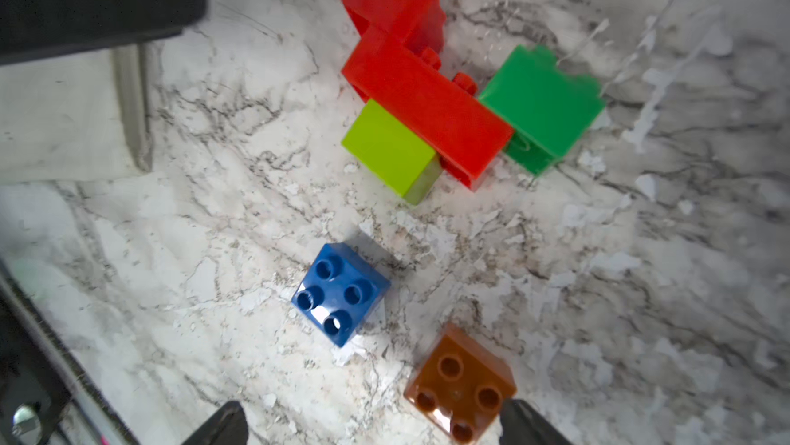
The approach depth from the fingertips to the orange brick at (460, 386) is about 0.7 inches.
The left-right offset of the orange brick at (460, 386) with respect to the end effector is 1.4 inches to the right.
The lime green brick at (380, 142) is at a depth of 4.3 inches.
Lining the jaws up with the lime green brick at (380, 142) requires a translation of 0.2 inches to the right and 2.8 inches up.
